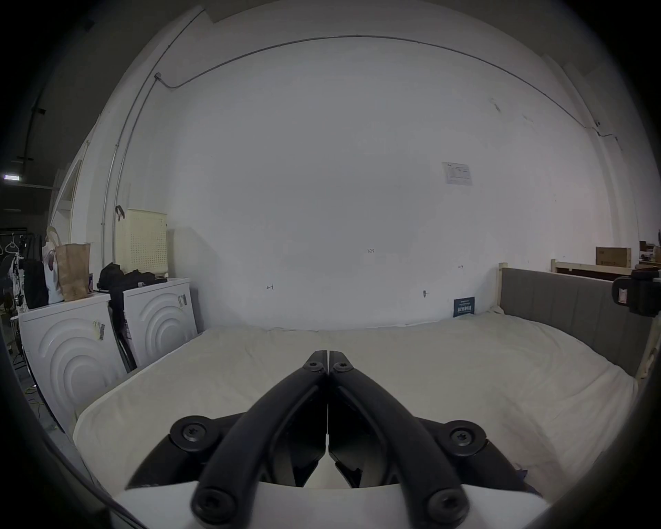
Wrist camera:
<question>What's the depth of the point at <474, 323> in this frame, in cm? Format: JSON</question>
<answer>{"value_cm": 92.6}</answer>
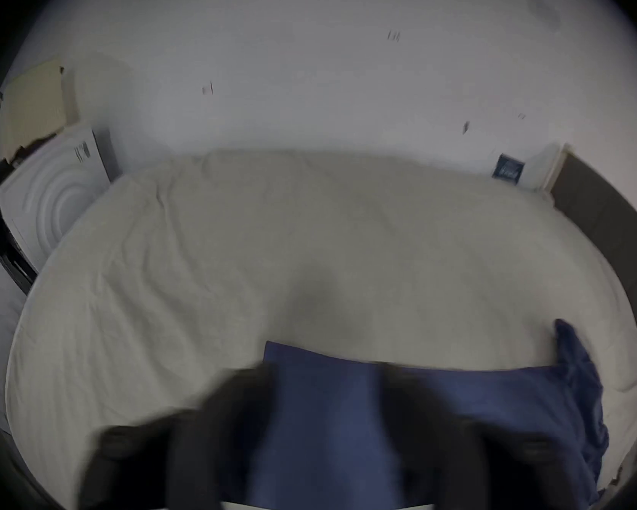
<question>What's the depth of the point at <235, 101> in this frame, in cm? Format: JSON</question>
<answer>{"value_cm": 63.3}</answer>
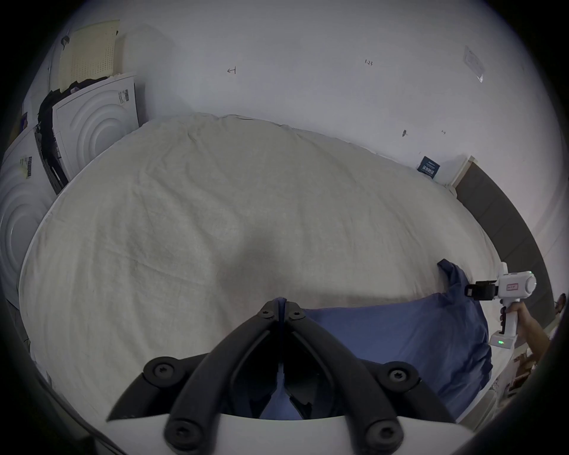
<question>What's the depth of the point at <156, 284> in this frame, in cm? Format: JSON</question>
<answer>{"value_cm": 18.0}</answer>
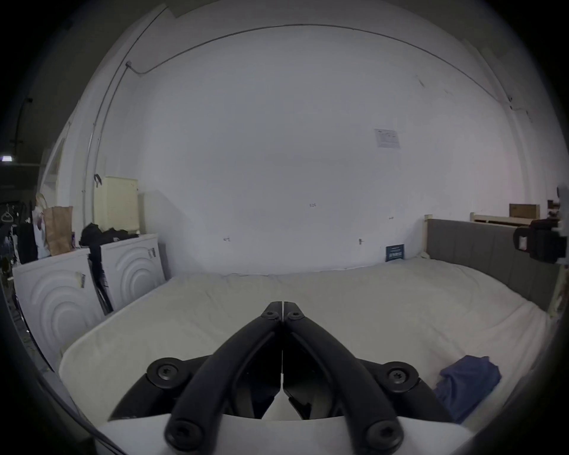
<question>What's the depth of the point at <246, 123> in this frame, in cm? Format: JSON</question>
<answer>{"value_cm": 112.6}</answer>
